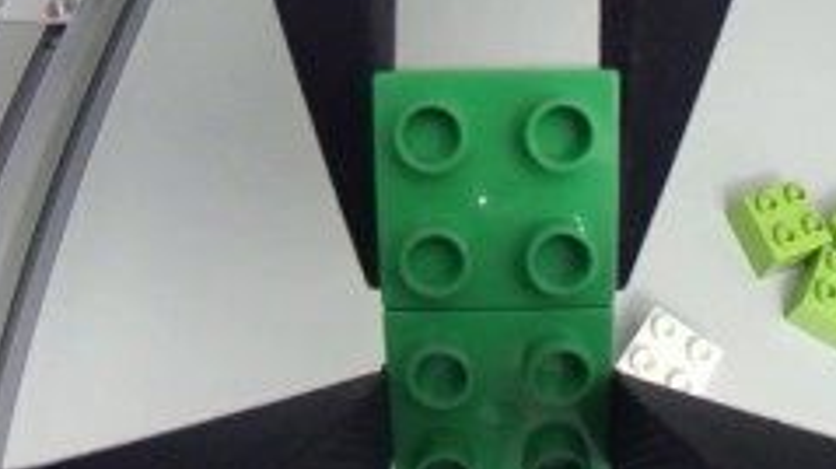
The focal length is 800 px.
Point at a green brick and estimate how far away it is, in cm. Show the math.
Location: (491, 138)
Endpoints: (379, 190), (617, 190)
Size in pixels = 617 − 379 = 238 px
Actual size ≈ 3.2 cm
Depth = focal length × actual size / size in pixels = 800 × 3.2 / 238 = 10.8 cm
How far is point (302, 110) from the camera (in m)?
0.336
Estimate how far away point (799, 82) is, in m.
0.388
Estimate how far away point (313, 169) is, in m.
0.321
